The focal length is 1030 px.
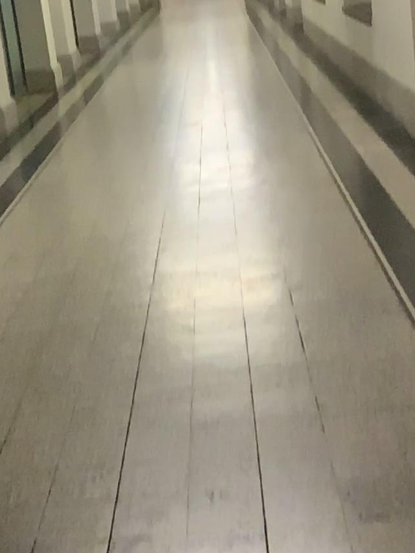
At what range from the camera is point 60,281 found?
4.91 meters

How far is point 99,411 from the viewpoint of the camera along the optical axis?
11.4 feet

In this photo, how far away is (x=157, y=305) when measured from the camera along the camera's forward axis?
444 centimetres

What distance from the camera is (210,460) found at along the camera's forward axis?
309 cm

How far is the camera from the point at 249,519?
2.77 metres

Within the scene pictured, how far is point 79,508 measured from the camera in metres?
2.89

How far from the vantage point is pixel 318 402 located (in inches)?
133

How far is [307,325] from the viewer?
4044 mm
